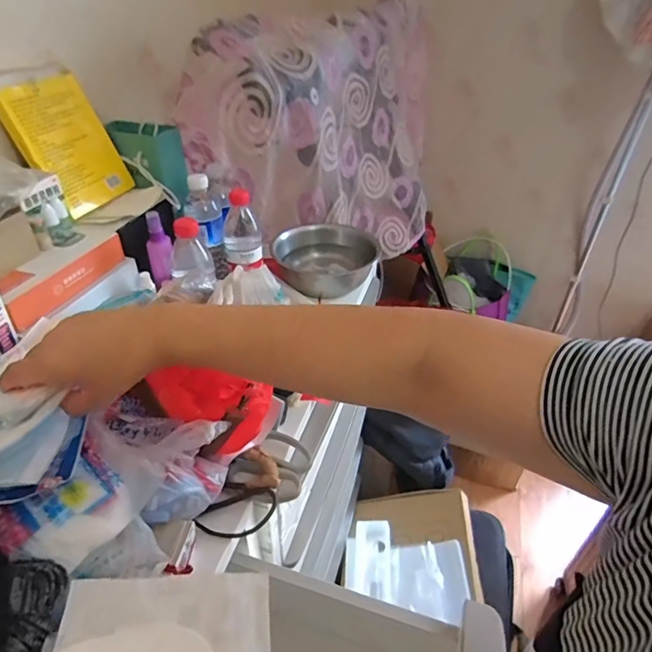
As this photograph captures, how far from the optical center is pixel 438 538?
1142 millimetres

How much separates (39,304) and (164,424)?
0.233 m

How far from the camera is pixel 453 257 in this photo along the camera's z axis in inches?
72.89

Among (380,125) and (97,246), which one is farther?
(380,125)

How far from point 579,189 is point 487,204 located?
0.966 ft

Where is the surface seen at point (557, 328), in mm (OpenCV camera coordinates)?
(954, 11, 1916)

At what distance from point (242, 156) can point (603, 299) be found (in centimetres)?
164.6

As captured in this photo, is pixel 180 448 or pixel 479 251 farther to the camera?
pixel 479 251

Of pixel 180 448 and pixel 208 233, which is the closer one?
pixel 180 448

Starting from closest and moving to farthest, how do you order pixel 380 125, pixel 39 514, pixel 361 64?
pixel 39 514 → pixel 361 64 → pixel 380 125

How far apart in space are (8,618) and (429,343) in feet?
1.153

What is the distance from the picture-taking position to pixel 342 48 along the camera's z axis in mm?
884

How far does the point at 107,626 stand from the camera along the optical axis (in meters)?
0.318

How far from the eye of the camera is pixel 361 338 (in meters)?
0.342

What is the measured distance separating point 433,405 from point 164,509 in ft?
0.886

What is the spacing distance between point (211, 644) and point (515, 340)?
0.294m

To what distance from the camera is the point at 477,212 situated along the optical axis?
1.750 metres

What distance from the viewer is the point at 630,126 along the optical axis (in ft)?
4.585

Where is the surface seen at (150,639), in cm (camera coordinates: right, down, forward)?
(-12.0, 21.4, 30.4)

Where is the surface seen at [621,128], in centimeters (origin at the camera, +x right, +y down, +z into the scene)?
(89.5, -59.9, 141.8)

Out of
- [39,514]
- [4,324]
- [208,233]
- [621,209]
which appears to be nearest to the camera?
[39,514]

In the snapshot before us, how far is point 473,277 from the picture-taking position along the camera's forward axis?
6.118 ft

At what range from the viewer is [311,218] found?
3.024 feet
